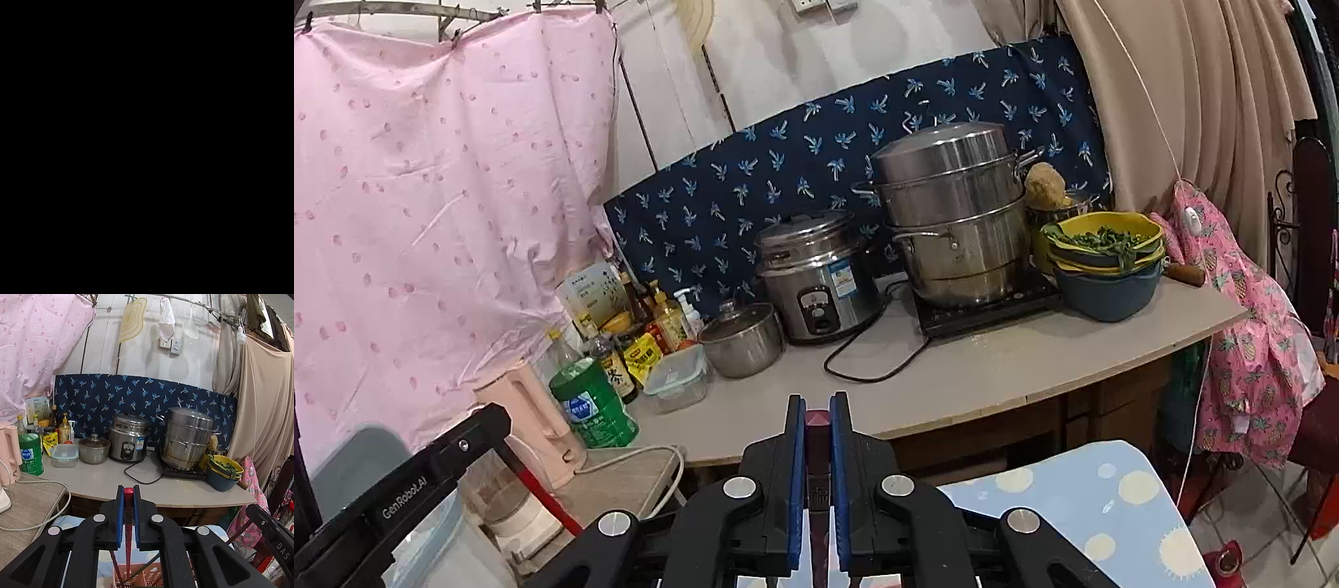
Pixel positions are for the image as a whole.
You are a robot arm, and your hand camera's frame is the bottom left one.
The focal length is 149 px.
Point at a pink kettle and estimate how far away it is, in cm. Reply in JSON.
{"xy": [5, 448], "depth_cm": 41.9}
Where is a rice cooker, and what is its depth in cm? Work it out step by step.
Location: (129, 441)
Edges: (108, 435), (147, 441)
Size in the image = sqrt((147 - 108)^2 + (441 - 435)^2) = 39 px
Actual size: about 22.4 cm
Distance from the camera = focal length * actual size / size in the image = 149 * 22.4 / 39 = 85.6 cm
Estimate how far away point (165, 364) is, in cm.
99.3
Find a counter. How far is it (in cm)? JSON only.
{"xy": [153, 486], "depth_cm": 69.9}
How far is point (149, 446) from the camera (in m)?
1.17
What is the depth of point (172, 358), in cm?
97.3
